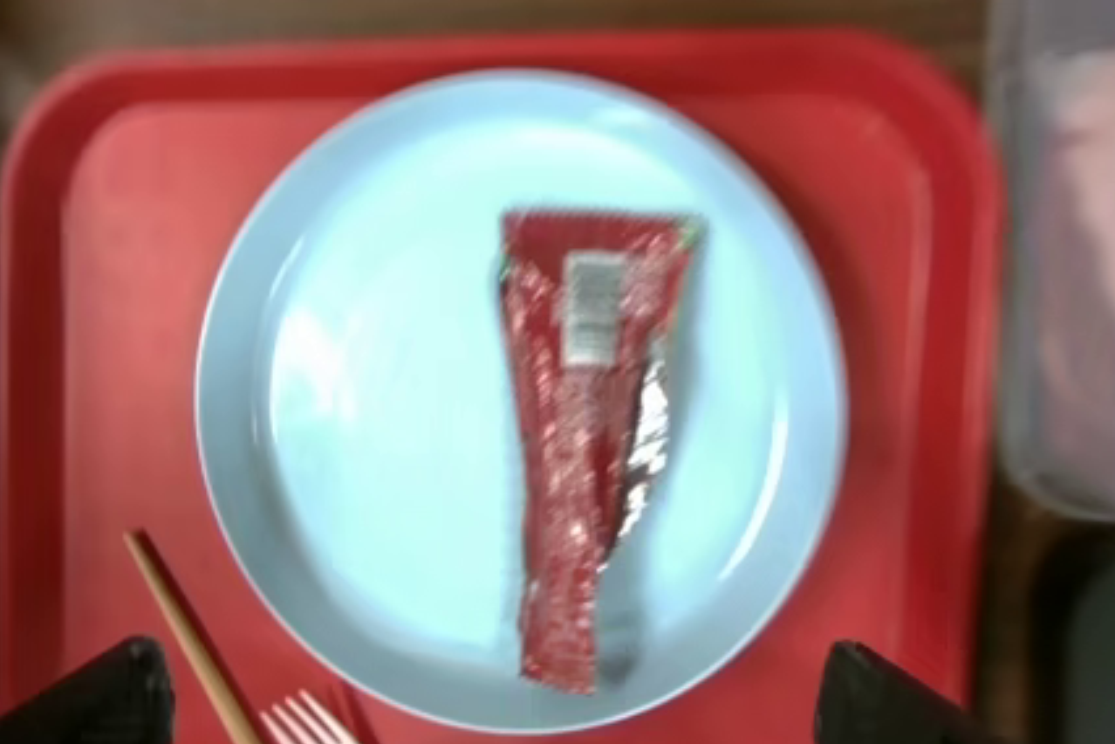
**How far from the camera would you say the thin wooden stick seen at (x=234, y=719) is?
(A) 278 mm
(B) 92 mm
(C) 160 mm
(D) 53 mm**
A

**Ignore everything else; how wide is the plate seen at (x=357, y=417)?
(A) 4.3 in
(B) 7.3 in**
B

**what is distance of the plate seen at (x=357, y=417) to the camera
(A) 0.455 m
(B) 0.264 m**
B

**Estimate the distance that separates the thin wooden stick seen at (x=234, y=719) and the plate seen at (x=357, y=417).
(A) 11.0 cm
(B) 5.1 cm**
A

